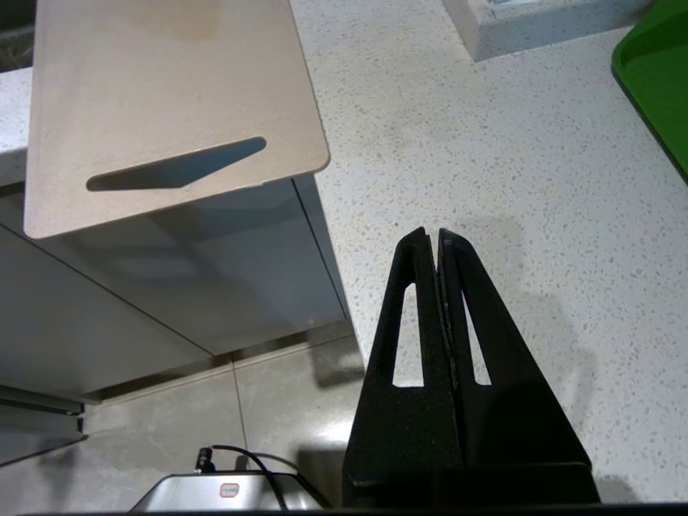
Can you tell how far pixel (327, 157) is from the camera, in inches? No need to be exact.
16 in
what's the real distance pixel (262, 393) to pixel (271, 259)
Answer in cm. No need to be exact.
55 cm
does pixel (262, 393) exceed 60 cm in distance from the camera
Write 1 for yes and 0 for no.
1
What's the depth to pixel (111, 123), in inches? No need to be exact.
18 in
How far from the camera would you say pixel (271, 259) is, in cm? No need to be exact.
73 cm
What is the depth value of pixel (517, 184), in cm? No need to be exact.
38 cm
